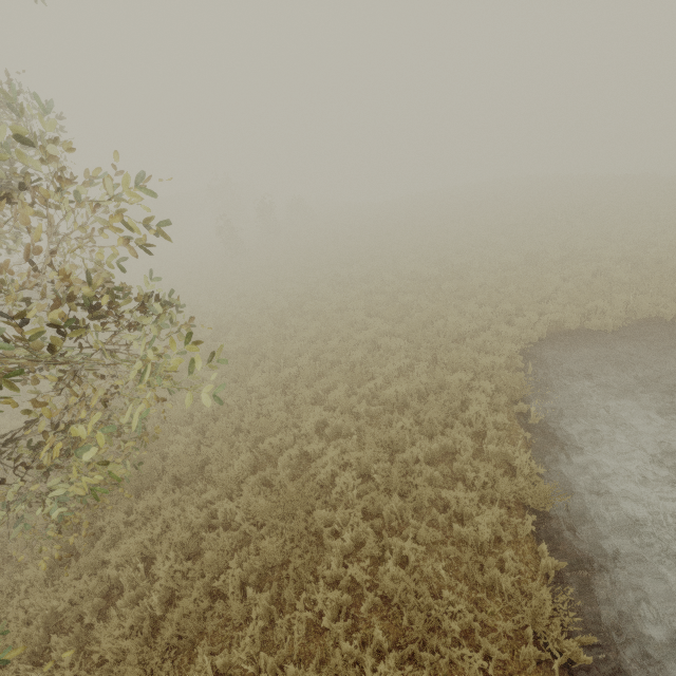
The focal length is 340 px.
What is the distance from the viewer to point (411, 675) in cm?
402

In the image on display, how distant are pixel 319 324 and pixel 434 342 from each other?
4.51m

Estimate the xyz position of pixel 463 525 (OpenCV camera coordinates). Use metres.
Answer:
(2.10, 3.14, 5.66)

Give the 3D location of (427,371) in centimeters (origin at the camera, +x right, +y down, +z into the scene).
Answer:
(245, 91, 929)

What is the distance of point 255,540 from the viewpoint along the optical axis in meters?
6.05

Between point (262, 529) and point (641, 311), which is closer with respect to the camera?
point (262, 529)

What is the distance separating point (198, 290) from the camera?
20906 mm

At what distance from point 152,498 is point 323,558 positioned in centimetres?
365

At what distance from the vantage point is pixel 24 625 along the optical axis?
5043 mm

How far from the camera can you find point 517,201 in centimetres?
2706

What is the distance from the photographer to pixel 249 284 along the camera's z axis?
65.1 ft

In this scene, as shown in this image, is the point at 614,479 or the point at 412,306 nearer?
the point at 614,479

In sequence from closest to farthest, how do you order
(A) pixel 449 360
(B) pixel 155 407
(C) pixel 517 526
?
(C) pixel 517 526
(A) pixel 449 360
(B) pixel 155 407

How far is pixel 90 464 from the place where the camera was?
4.95 metres

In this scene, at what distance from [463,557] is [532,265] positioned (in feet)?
45.1

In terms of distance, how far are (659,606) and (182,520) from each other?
7376mm

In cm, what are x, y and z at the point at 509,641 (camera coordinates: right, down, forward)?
(217, 384, 428)

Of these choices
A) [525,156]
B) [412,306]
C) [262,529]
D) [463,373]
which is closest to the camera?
[262,529]

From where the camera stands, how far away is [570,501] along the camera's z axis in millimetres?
5785

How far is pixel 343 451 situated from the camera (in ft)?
24.6

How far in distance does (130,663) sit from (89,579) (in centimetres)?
167

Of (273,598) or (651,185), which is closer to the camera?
(273,598)

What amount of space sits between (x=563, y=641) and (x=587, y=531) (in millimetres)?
1907
